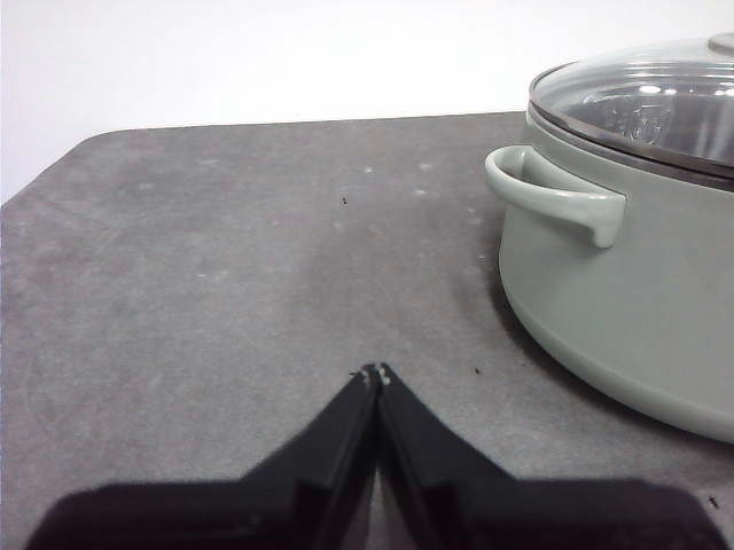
Question: Pick the farther one: point (562, 438) or point (103, 360).
Answer: Point (103, 360)

Question: Pick the farther one: point (388, 174) or point (382, 96).
Answer: Point (382, 96)

Question: Pick the farther one: point (332, 494) or point (572, 152).
Answer: Point (572, 152)

Question: From where this photo was taken, how far away is point (67, 444)?
Answer: 26.7 centimeters

Question: Please give distance of point (562, 438) from point (332, 494).
Answer: 21.8 centimeters

Question: Length of the straight line joining point (388, 174) and point (382, 96)?
Answer: 23.4 centimeters

